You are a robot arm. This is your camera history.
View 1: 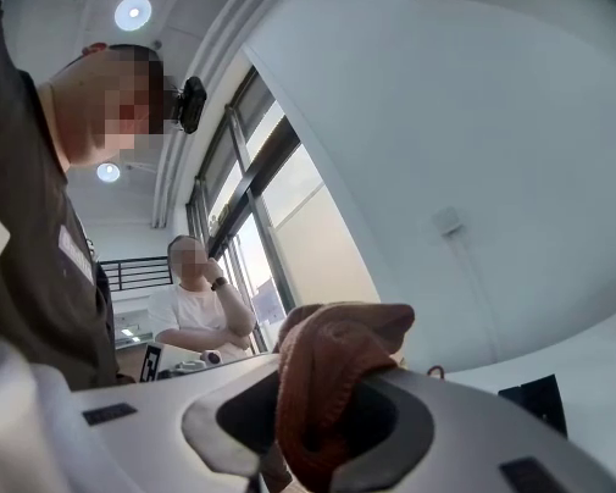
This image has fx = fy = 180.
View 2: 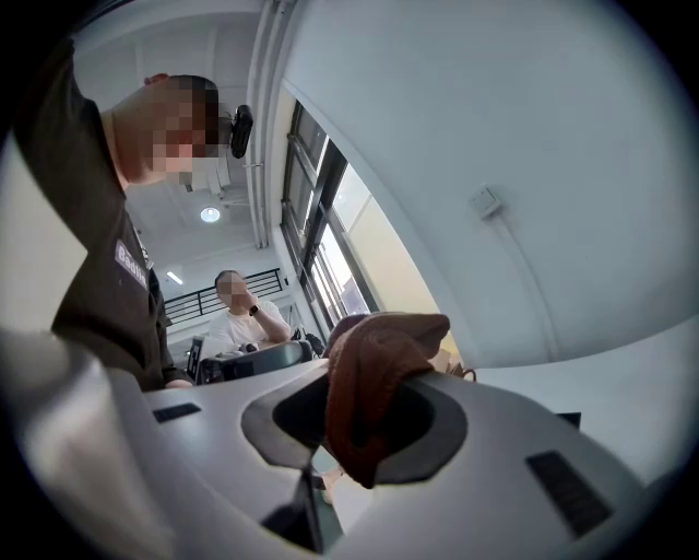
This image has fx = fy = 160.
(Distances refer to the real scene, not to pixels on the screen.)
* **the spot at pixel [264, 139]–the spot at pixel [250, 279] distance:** 3.46 meters
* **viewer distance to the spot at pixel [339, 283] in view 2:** 2.14 meters
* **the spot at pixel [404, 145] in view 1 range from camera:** 0.66 meters
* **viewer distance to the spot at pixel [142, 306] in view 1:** 2.97 meters
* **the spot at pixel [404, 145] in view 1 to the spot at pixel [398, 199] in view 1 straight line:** 0.23 meters
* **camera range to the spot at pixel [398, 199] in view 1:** 0.69 meters
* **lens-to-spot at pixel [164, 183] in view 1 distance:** 3.28 meters
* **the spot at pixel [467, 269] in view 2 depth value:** 0.51 meters
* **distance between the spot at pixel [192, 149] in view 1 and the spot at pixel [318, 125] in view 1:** 3.08 meters
